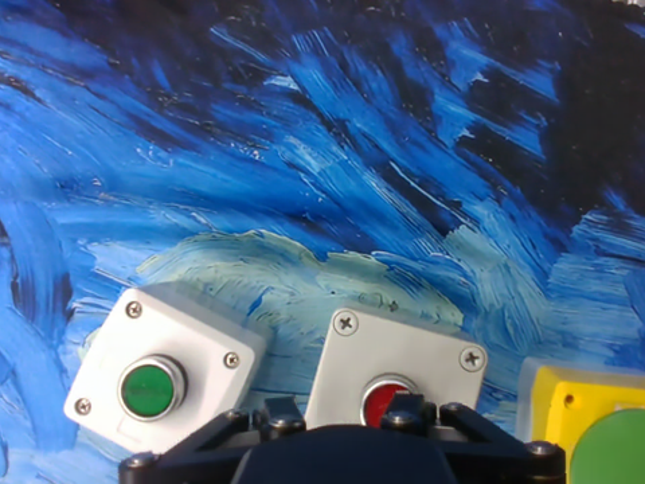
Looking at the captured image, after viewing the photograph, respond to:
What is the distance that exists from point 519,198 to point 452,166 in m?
0.04

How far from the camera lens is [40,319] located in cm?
36.4

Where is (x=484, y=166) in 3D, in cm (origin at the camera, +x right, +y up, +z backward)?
(9.3, 4.4, -34.5)

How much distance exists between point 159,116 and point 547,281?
0.802 feet

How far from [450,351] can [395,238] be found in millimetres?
93

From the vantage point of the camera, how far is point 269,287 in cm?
35.4

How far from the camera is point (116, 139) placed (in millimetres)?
362

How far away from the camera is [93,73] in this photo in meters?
0.36

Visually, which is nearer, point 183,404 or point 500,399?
point 183,404

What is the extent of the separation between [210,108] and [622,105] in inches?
9.37

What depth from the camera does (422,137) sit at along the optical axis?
13.73 inches

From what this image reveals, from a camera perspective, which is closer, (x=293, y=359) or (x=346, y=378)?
(x=346, y=378)

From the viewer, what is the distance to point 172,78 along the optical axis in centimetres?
36.0

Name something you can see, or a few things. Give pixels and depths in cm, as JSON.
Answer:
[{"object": "small green button box", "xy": [149, 390], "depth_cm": 27.5}]

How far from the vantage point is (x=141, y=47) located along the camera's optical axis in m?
0.36

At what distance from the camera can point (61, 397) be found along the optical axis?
0.36 metres

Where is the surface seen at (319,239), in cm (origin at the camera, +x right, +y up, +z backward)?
(-0.2, 0.1, -35.0)

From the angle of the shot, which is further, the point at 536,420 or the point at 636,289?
the point at 636,289
